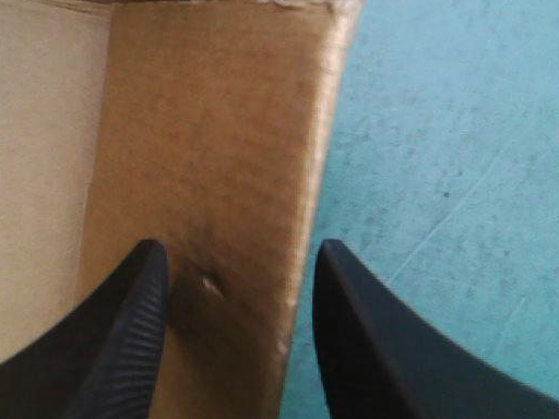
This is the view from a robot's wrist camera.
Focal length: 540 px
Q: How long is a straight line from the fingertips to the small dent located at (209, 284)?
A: 0.8 centimetres.
